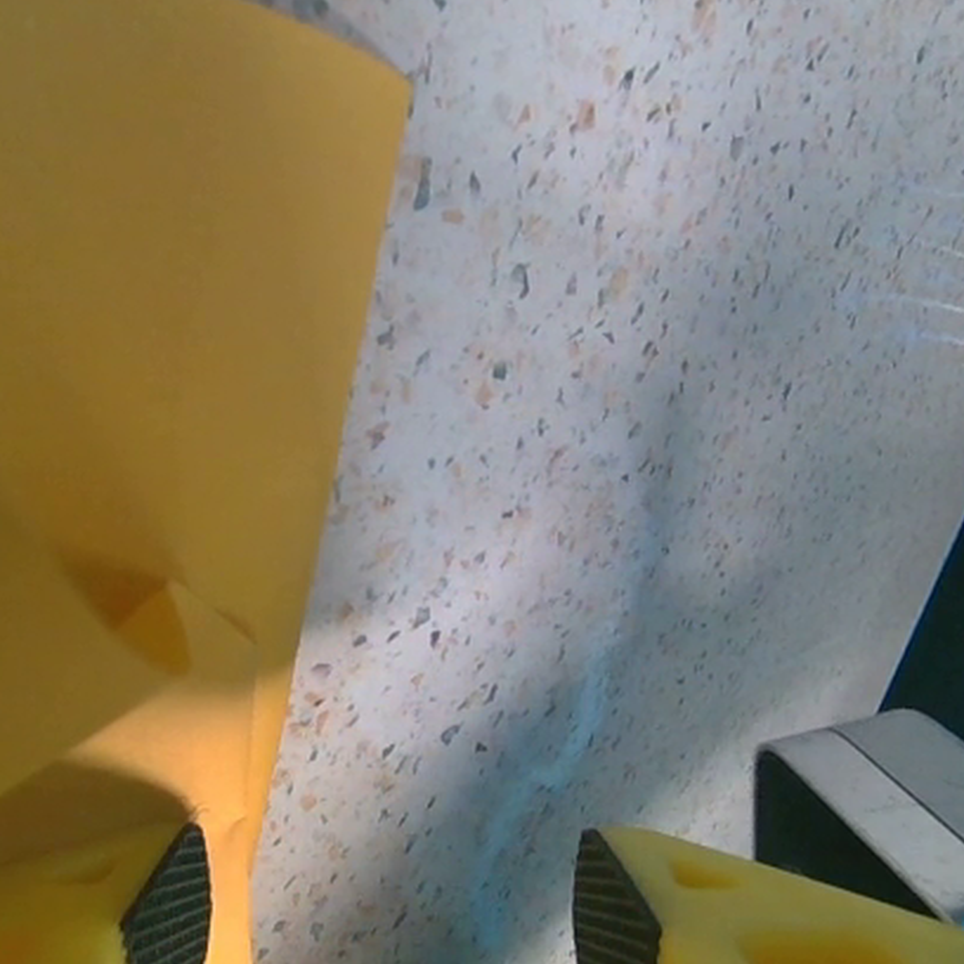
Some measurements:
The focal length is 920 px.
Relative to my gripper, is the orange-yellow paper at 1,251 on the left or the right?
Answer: left
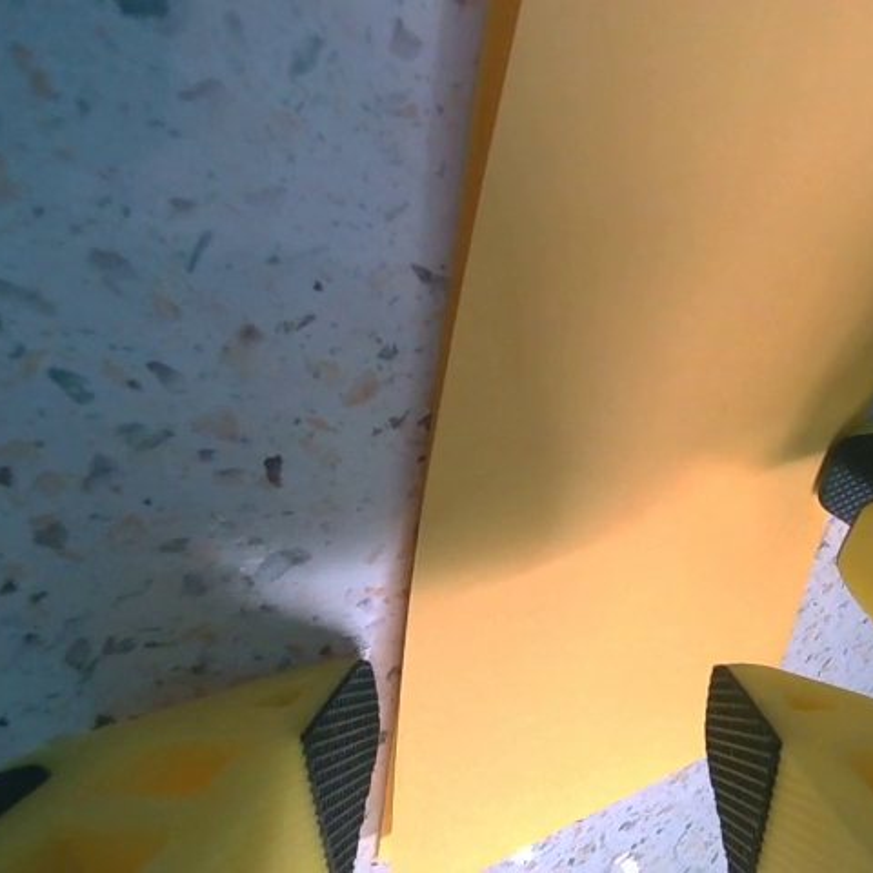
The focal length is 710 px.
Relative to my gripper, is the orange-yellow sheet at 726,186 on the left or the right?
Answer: right
